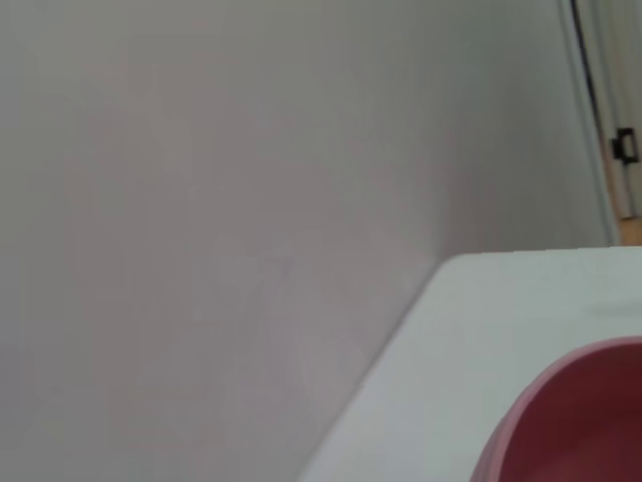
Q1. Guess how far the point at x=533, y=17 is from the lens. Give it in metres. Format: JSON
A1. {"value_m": 1.018}

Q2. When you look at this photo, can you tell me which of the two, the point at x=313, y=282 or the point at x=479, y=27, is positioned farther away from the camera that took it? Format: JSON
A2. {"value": "point at x=479, y=27"}

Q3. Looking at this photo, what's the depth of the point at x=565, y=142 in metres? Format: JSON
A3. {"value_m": 1.150}

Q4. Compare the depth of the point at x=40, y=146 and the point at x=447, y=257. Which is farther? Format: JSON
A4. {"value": "point at x=447, y=257"}

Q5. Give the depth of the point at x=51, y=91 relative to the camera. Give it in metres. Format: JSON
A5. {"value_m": 0.337}

